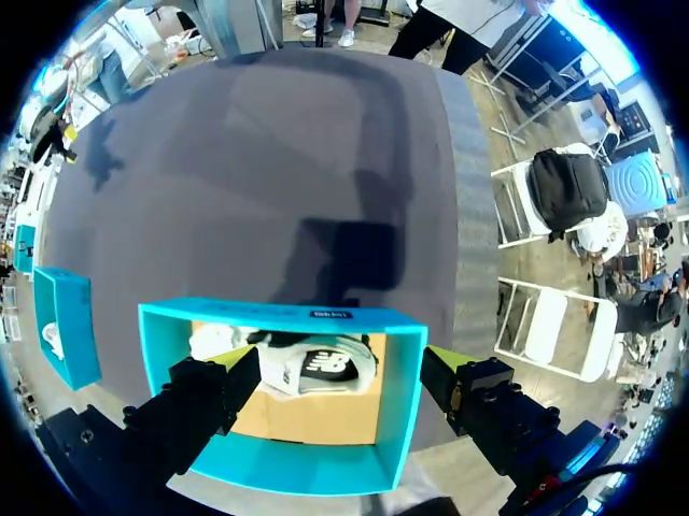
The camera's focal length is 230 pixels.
Q: Distance of point [374, 100] from the lens? Reply in plain English.
A: Point [374, 100] lies at roughly 39.7 centimetres from the camera.
Q: Distance of the shoe at [314, 369] from the lens? Reply in plain English.
A: The shoe at [314, 369] lies at roughly 30.6 centimetres from the camera.
Q: Distance of point [408, 200] from the lens? Reply in plain English.
A: Point [408, 200] lies at roughly 38.8 centimetres from the camera.
